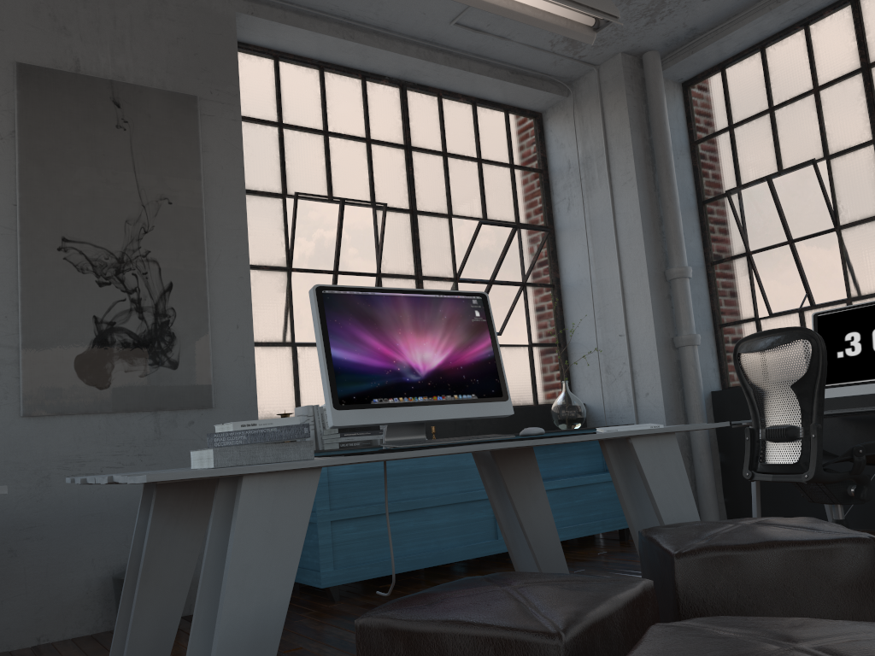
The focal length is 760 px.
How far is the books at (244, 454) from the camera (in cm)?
203.2
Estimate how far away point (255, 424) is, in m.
2.029
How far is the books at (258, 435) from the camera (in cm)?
202.6
